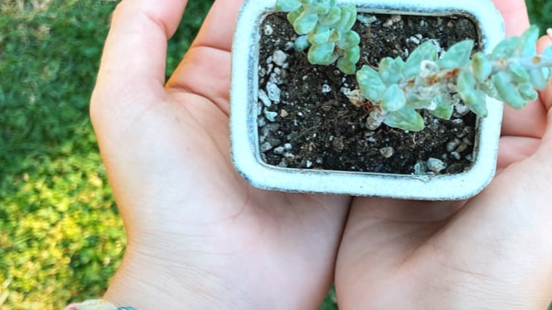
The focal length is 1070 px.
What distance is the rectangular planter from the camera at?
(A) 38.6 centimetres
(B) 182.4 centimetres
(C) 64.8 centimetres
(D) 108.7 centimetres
(A)
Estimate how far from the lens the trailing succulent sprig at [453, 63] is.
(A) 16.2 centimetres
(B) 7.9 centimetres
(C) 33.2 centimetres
(C)
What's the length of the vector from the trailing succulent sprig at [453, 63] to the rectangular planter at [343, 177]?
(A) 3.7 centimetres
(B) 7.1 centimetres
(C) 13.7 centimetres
(B)
